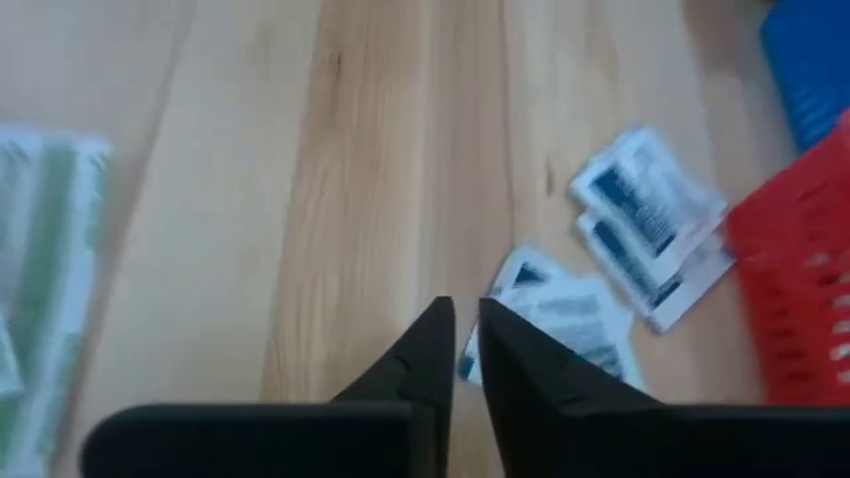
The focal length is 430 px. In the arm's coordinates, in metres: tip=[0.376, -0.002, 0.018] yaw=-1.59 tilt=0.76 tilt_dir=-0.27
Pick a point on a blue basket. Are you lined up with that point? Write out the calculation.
Blue basket: pixel (806, 24)
Going straight down, the gripper lands at: (437, 332)
Error right in the image ≈ 0.171 m
Error up in the image ≈ 0.143 m
Image right, in the arm's axes = (cos(yaw), sin(yaw)) = (cos(-1.59), sin(-1.59)) = (-0.019, -1.000)
Image up, in the arm's axes = (-sin(yaw), cos(yaw)) = (1.000, -0.019)
Move = error right · image right + error up · image up = 0.171 · (-0.019, -1.000) + 0.143 · (1.000, -0.019) = (0.140, -0.174) m
Target = tip + move = (0.376, -0.002) + (0.140, -0.174) = (0.516, -0.176) m
Distance to move = √(0.140² + (-0.174)²) = 0.223 m
Lined up (within 0.02 m)? 0.223 ≥ 0.02, so no
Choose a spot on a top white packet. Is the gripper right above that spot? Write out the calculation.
Top white packet: pixel (632, 186)
Going straight down, the gripper lands at: (437, 332)
Error right in the image ≈ 0.081 m
Error up in the image ≈ 0.060 m
Image right, in the arm's axes = (cos(yaw), sin(yaw)) = (cos(-1.59), sin(-1.59)) = (-0.019, -1.000)
Image up, in the arm's axes = (-sin(yaw), cos(yaw)) = (1.000, -0.019)
Move = error right · image right + error up · image up = 0.081 · (-0.019, -1.000) + 0.060 · (1.000, -0.019) = (0.058, -0.082) m
Target = tip + move = (0.376, -0.002) + (0.058, -0.082) = (0.434, -0.084) m
Distance to move = √(0.058² + (-0.082)²) = 0.100 m
Lined up (within 0.02 m)? 0.100 ≥ 0.02, so no
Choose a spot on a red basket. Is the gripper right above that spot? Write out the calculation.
Red basket: pixel (789, 221)
Going straight down, the gripper lands at: (437, 332)
Error right in the image ≈ 0.118 m
Error up in the image ≈ 0.037 m
Image right, in the arm's axes = (cos(yaw), sin(yaw)) = (cos(-1.59), sin(-1.59)) = (-0.019, -1.000)
Image up, in the arm's axes = (-sin(yaw), cos(yaw)) = (1.000, -0.019)
Move = error right · image right + error up · image up = 0.118 · (-0.019, -1.000) + 0.037 · (1.000, -0.019) = (0.035, -0.119) m
Target = tip + move = (0.376, -0.002) + (0.035, -0.119) = (0.411, -0.121) m
Distance to move = √(0.035² + (-0.119)²) = 0.124 m
Lined up (within 0.02 m)? 0.124 ≥ 0.02, so no
